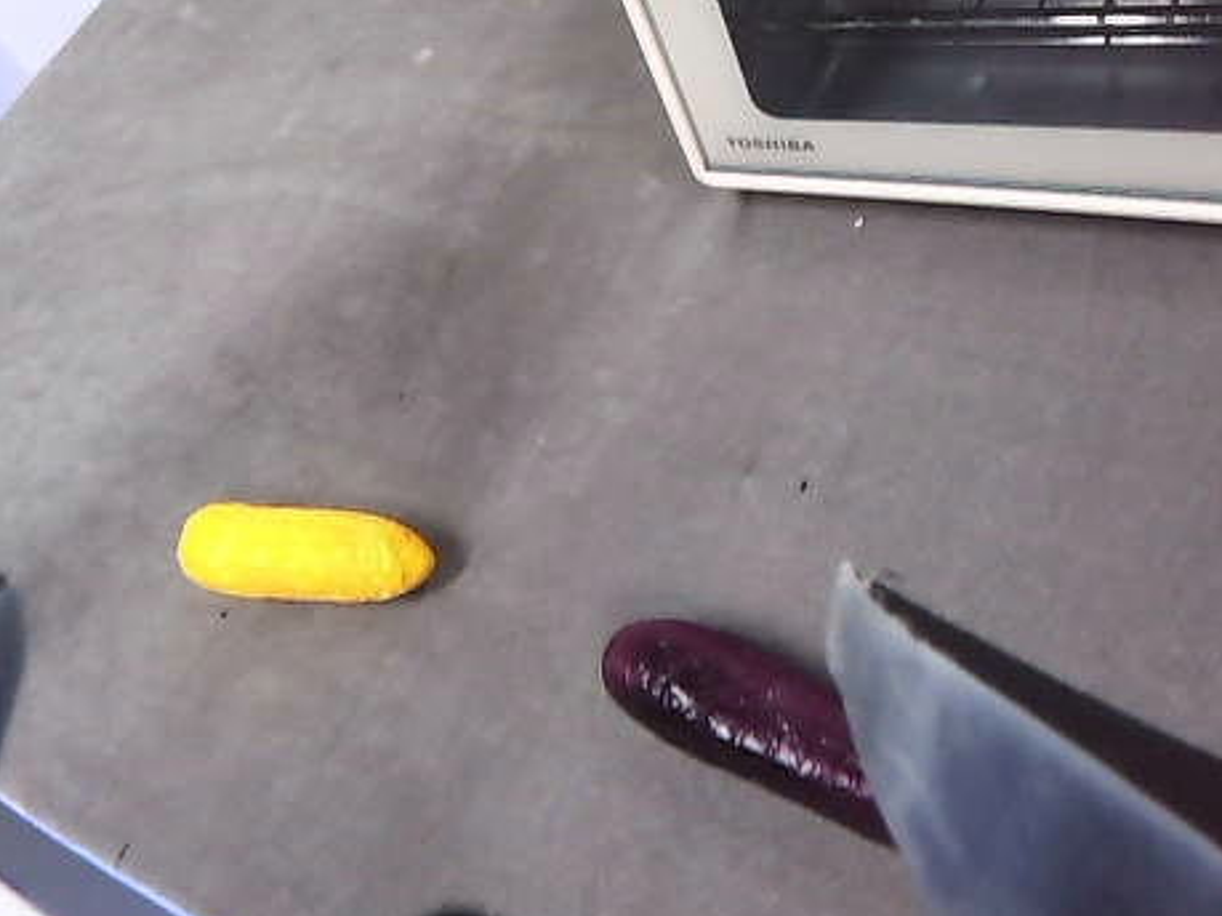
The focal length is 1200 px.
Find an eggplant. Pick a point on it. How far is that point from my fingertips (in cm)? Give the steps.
Where the fingertips would meet: pixel (440, 603), depth ≈ 13.4 cm
Eggplant: pixel (706, 688), depth ≈ 41.7 cm
Forward = object depth - fingertip depth = 41.7 - 13.4 = 28.3 cm
Right of the fingertips ≈ 9.2 cm
Down from the fingertips ≈ 8.4 cm
Distance = √(forward² + right² + down²) = √(28.3² + 9.2² + 8.4²) = 30.9 cm
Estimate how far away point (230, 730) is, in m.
0.537
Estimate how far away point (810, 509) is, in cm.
47.9
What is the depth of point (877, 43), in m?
0.461
